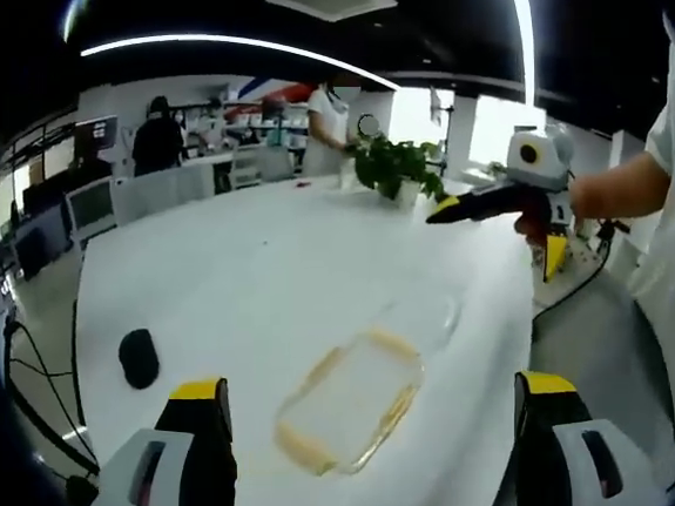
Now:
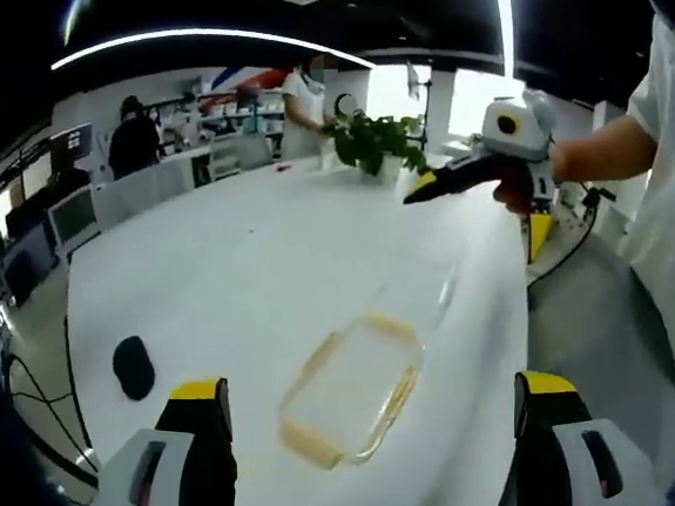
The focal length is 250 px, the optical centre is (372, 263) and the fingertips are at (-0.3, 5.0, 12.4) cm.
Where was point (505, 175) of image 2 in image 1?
[526, 207]
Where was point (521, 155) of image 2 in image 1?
[542, 185]
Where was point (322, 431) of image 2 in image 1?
[317, 439]
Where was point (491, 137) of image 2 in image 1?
[513, 167]
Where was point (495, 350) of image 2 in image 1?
[496, 377]
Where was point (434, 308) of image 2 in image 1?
[440, 331]
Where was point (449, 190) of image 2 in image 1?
[469, 216]
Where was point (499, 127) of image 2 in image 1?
[521, 156]
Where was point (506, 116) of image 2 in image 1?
[528, 146]
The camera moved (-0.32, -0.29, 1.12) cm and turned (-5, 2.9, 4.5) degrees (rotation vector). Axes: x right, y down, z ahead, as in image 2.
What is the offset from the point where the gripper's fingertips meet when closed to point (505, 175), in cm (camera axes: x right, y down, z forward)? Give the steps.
Match in image 1: (526, 207)
Lens distortion: too large to triangulate
Estimated depth ~ 26.3 cm
Right of the camera ~ 16.5 cm
Down from the camera ~ -10.9 cm
Offset = (right, down, depth) - fingertips = (16.5, -10.9, 26.3) - (-0.3, 5.0, 12.4) = (16.8, -15.9, 13.9) cm
Would the fingertips close on that exact spot? no
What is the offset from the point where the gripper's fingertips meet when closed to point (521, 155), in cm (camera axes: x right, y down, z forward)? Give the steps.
Match in image 1: (542, 185)
Lens distortion: too large to triangulate
Estimated depth ~ 22.7 cm
Right of the camera ~ 17.0 cm
Down from the camera ~ -12.3 cm
Offset = (right, down, depth) - fingertips = (17.0, -12.3, 22.7) - (-0.3, 5.0, 12.4) = (17.3, -17.3, 10.3) cm
Would the fingertips close on that exact spot? no
